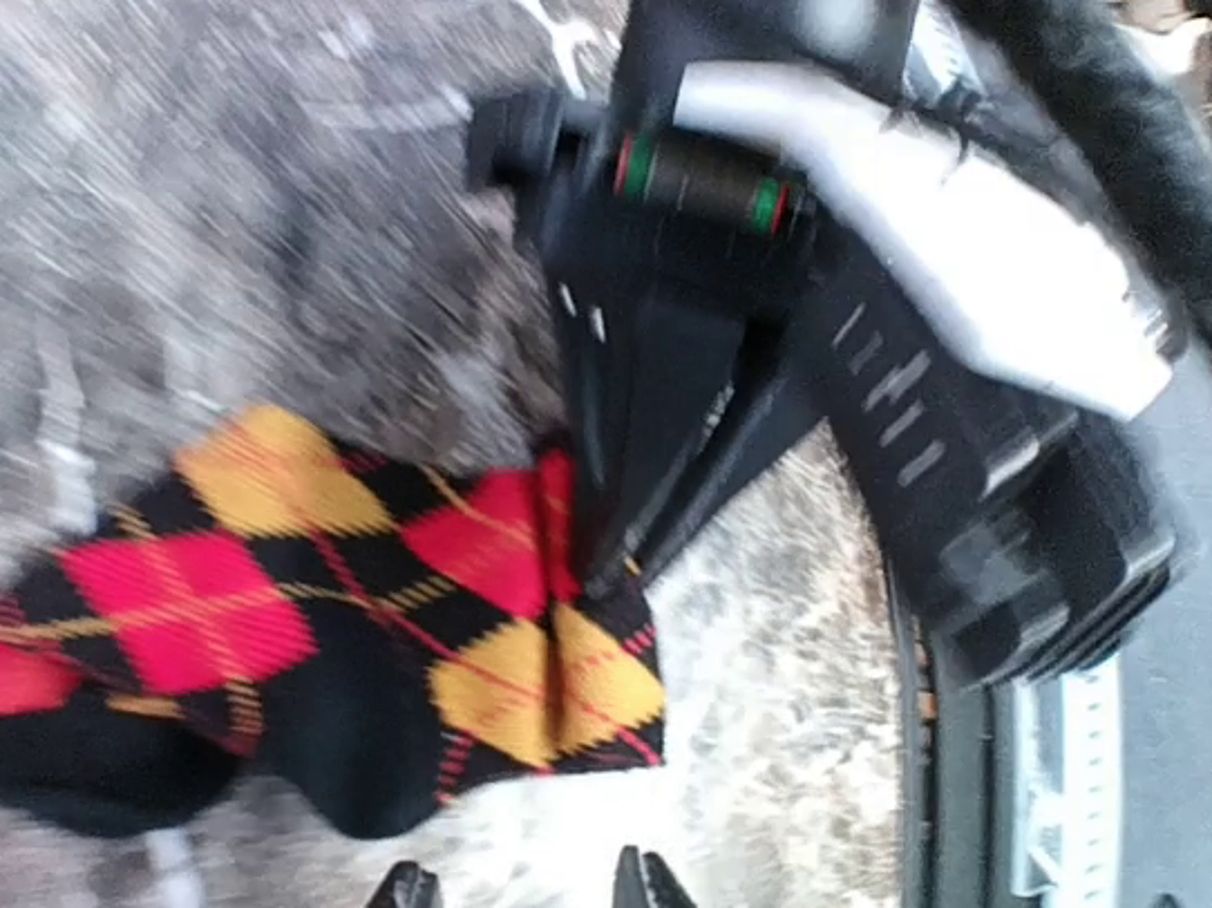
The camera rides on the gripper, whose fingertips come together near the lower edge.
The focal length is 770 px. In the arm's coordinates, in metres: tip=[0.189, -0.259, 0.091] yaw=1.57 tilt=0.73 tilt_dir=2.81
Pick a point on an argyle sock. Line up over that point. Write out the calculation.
Argyle sock: pixel (329, 613)
Spot straight below the gripper: (435, 805)
Gap right in the image ≈ -0.024 m
Gap up in the image ≈ 0.044 m
Image right, in the arm's axes = (cos(yaw), sin(yaw)) = (cos(1.57), sin(1.57)) = (0.001, 1.000)
Image up, in the arm's axes = (-sin(yaw), cos(yaw)) = (-1.000, 0.001)
Move = gap right · image right + gap up · image up = -0.024 · (0.001, 1.000) + 0.044 · (-1.000, 0.001) = (-0.044, -0.024) m
New position = tip + move = (0.189, -0.259) + (-0.044, -0.024) = (0.145, -0.283) m
Distance to move = √((-0.044)² + (-0.024)²) = 0.050 m
Lined up to begin with (within 0.02 m)? 0.050 ≥ 0.02, so no
